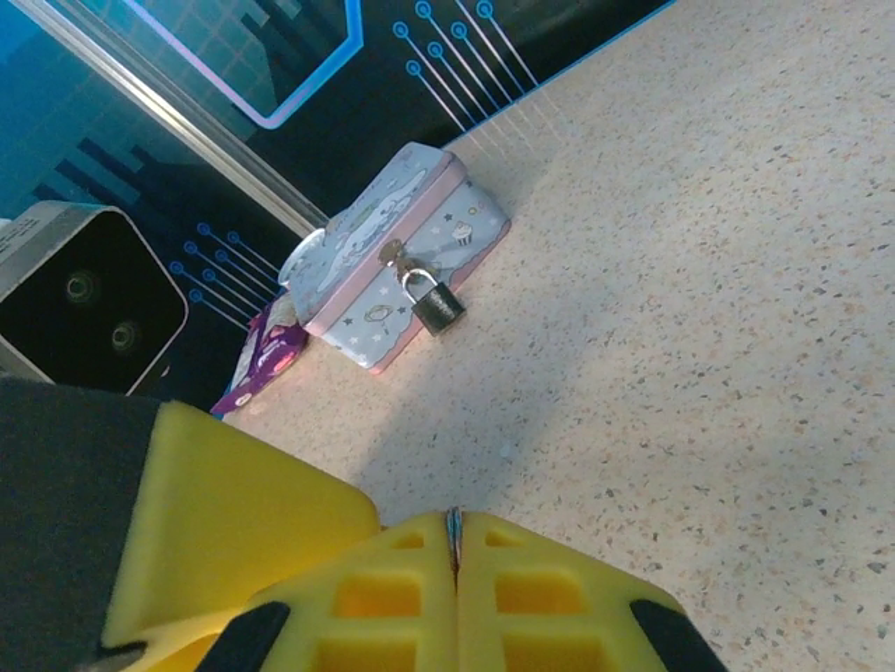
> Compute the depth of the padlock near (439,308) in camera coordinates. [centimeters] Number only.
40.9
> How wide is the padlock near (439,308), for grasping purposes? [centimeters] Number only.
3.2
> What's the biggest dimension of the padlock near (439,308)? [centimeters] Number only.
5.5
